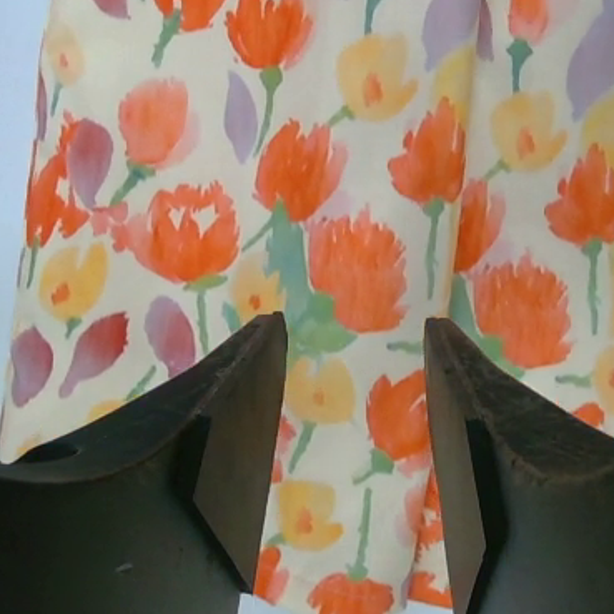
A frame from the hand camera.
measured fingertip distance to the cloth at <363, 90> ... 0.105 meters
